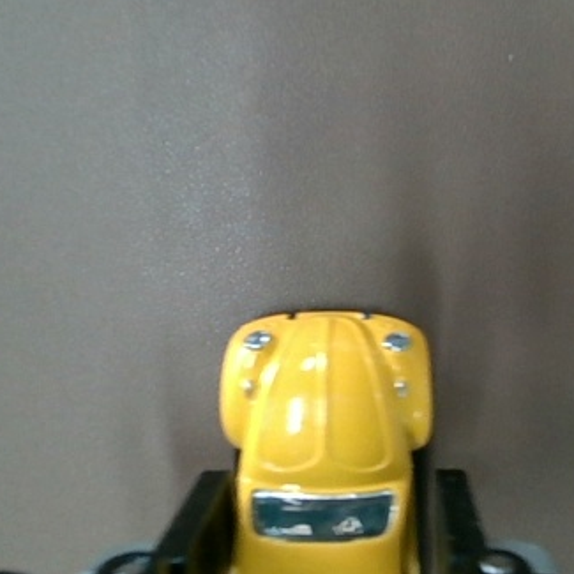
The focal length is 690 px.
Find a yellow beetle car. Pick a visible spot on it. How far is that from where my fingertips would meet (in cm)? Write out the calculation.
Where the fingertips would meet: pixel (333, 505), depth ≈ 16.4 cm
Yellow beetle car: pixel (325, 389), depth ≈ 14.5 cm
Ahead = object depth − fingertip depth = 14.5 − 16.4 = -1.9 cm
Right of the fingertips ≈ 0.0 cm
Down from the fingertips ≈ -3.2 cm
Straight-line distance = √(ahead² + right² + down²) = √((-1.9)² + 0.0² + (-3.2)²) = 3.7 cm
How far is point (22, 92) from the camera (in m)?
0.161
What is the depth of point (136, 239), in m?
0.164
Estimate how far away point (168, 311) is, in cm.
16.5
